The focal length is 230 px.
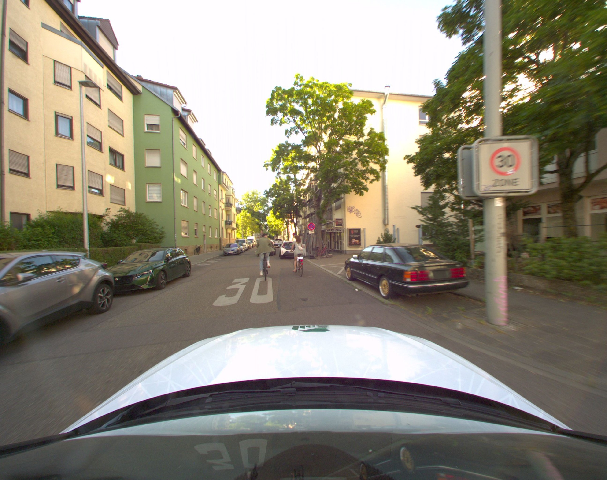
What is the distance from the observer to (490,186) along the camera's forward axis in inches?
443

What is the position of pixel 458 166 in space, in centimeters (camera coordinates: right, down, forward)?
(277, -132, 418)

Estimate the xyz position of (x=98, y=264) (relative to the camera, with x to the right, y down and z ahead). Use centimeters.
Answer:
(-493, 60, 535)

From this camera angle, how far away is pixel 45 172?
38.1ft

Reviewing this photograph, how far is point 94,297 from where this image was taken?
204 inches

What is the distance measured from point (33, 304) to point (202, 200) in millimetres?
27027

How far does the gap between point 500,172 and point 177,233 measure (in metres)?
22.7

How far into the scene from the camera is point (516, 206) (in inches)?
461

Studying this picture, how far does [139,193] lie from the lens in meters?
19.3

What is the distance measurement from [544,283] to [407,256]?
11.7 feet

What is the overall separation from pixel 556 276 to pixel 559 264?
42 centimetres

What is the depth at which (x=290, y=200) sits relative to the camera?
2890cm

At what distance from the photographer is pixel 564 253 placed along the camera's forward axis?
16.9ft

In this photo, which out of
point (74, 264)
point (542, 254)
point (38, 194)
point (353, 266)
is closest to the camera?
point (74, 264)

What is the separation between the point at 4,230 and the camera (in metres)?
8.02

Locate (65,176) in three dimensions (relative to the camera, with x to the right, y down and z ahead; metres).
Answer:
(-13.01, -3.30, 12.20)

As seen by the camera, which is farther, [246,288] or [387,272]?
[246,288]

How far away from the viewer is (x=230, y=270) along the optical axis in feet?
39.5

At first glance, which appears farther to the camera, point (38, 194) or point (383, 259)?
point (38, 194)

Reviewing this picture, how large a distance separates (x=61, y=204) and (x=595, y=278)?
20541mm

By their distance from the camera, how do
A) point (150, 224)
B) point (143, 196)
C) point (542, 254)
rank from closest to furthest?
point (542, 254) → point (150, 224) → point (143, 196)

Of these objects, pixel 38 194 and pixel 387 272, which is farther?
pixel 38 194

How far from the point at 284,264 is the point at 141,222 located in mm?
9754
